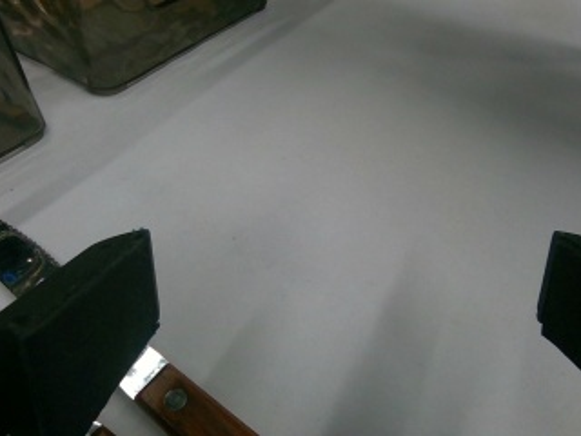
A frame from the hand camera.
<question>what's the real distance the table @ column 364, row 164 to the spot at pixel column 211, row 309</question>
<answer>102 mm</answer>
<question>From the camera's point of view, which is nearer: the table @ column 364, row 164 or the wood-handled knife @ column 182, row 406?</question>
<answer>the wood-handled knife</answer>
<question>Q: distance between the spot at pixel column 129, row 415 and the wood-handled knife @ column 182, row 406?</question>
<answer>17 mm</answer>
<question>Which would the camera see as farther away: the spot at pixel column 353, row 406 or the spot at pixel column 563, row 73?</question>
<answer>the spot at pixel column 563, row 73</answer>
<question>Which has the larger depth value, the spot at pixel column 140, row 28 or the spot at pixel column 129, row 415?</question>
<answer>the spot at pixel column 140, row 28</answer>
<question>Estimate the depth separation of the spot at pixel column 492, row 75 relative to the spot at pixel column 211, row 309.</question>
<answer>129 mm</answer>
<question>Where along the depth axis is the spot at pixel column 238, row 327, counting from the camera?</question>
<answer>133 mm</answer>
